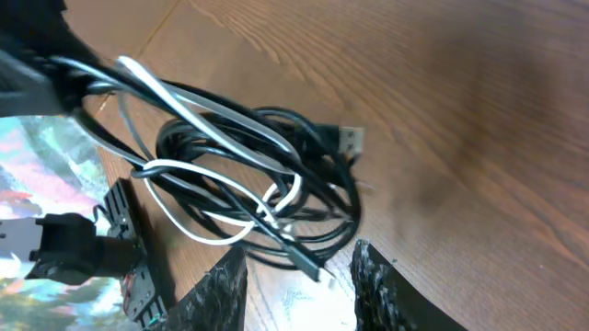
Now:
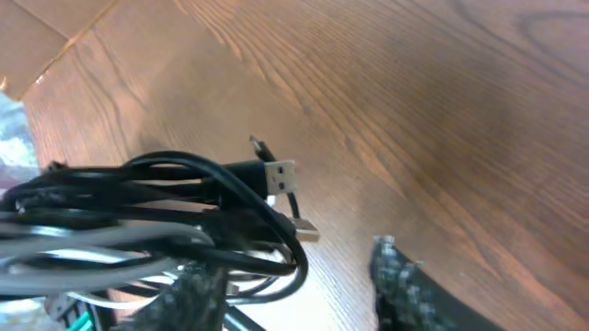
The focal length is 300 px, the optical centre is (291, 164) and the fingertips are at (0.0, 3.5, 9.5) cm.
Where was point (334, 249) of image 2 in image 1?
[389, 244]
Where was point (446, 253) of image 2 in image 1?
[519, 243]
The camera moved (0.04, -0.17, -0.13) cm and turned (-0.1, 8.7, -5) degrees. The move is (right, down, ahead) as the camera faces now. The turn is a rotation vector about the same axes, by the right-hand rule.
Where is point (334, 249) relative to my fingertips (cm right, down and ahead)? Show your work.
Match in image 1: (389, 244)
Lens distortion: small
With the camera's turn undone = (389, 244) rotated by (0.1, -8.7, 5) degrees = (334, 247)
Disparity in y = 247 - 249 = -2 px, too small to triangulate
Estimated depth ≈ 32.7 cm
Right of the camera = (x - centre x) × depth / focal length = (334 - 291) × 32.7 / 300 = 4.7 cm
Down from the camera = (y - centre y) × depth / focal length = (249 - 164) × 32.7 / 300 = 9.3 cm
Offset = (right, down, depth) - fingertips = (4.7, 9.3, 32.7) - (0.0, 3.5, 9.5) = (4.7, 5.8, 23.2) cm
Between the fingers? no
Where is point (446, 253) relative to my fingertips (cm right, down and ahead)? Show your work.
Match in image 1: (519, 243)
Lens distortion: small
With the camera's turn undone = (519, 243) rotated by (0.1, -8.7, 5) degrees = (447, 251)
Disparity in y = 251 - 253 = -2 px, too small to triangulate
Estimated depth ≈ 28.5 cm
Right of the camera ≈ 14.9 cm
Down from the camera ≈ 8.6 cm
Offset = (right, down, depth) - fingertips = (14.9, 8.6, 28.5) - (0.0, 3.5, 9.5) = (14.9, 5.1, 19.0) cm
Between the fingers? no
